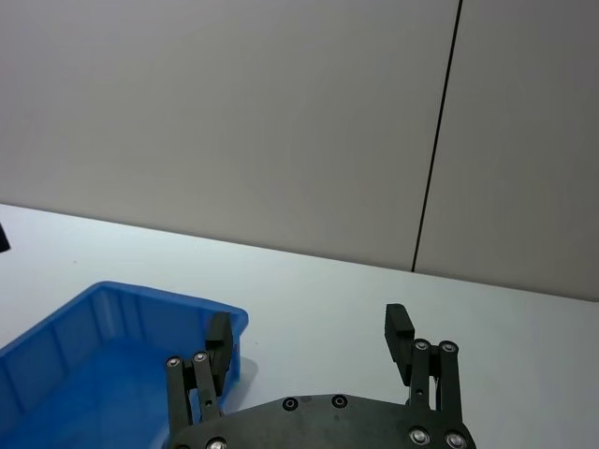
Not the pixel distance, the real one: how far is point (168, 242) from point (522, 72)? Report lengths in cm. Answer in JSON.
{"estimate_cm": 56.2}
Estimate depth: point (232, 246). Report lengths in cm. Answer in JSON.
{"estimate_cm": 61.8}
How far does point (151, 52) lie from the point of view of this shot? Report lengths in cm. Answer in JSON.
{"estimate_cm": 55.5}
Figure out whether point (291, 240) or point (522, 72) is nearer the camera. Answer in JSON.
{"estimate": "point (522, 72)"}
